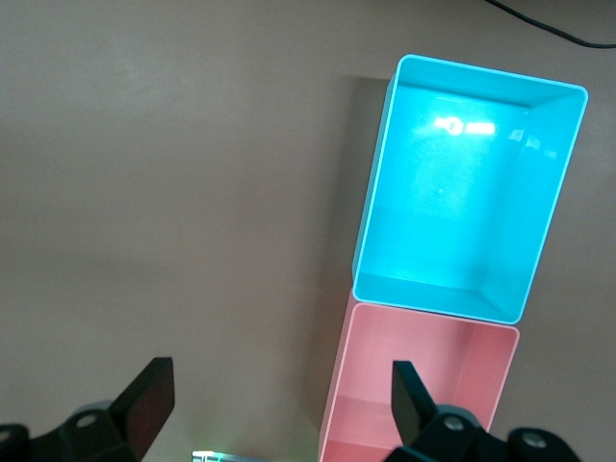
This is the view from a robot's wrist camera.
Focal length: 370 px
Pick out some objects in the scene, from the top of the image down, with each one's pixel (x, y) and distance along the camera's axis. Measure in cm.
- blue plastic bin: [470, 166]; 57.4 cm
- pink plastic bin: [460, 362]; 63.6 cm

